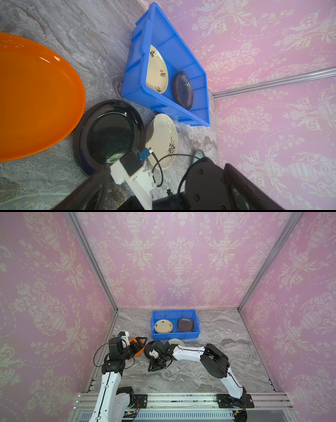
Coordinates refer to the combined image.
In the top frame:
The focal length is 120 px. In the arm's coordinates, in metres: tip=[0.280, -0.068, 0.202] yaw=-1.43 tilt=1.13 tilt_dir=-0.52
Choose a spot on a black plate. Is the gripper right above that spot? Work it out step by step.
Black plate: at (109, 134)
Spot straight below the gripper: (84, 157)
Gap right in the image ≈ 0.040 m
Gap up in the image ≈ 0.039 m
Image right, in the arm's axes = (cos(yaw), sin(yaw)) = (cos(-1.43), sin(-1.43)) = (0.140, -0.990)
Image up, in the arm's axes = (-sin(yaw), cos(yaw)) = (0.990, 0.140)
Move = gap right × image right + gap up × image up = 0.040 × (0.140, -0.990) + 0.039 × (0.990, 0.140) = (0.044, -0.034) m
Target = tip + move = (0.280, -0.068) + (0.044, -0.034) = (0.324, -0.102) m
Distance to move = √(0.044² + (-0.034)²) = 0.056 m
Lined up (within 0.02 m)? 0.056 ≥ 0.02, so no
